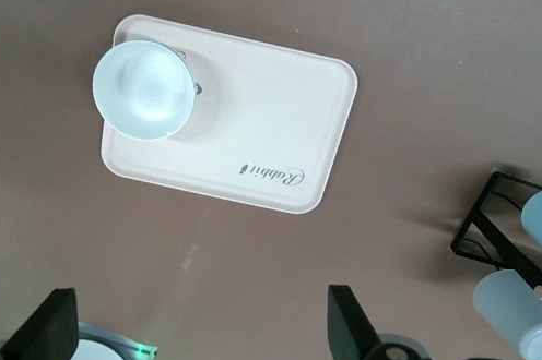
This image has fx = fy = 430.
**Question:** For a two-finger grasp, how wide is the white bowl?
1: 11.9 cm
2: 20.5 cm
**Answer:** 1: 11.9 cm

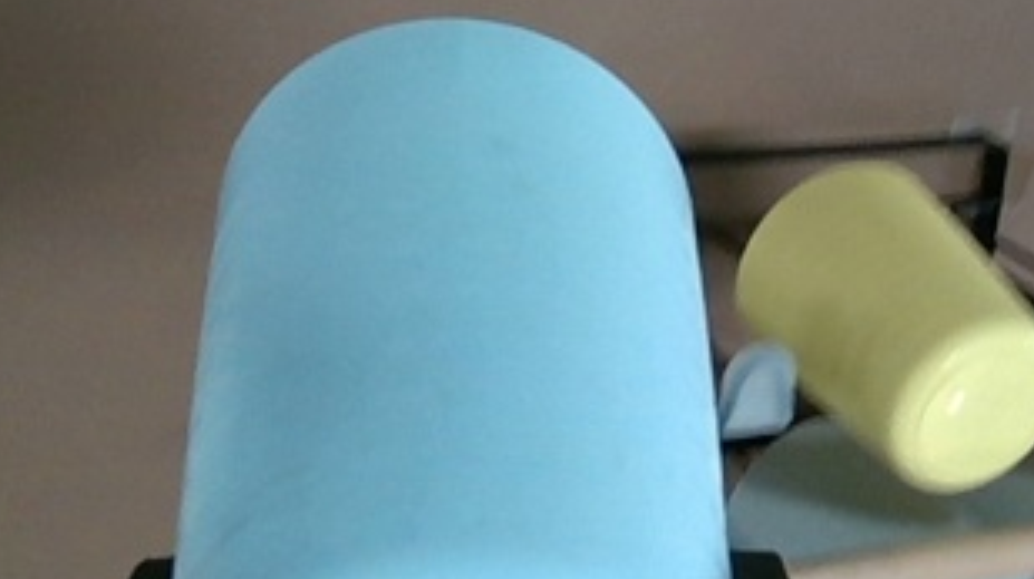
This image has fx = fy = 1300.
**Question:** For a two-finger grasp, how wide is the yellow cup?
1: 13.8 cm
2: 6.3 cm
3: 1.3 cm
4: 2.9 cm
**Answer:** 2: 6.3 cm

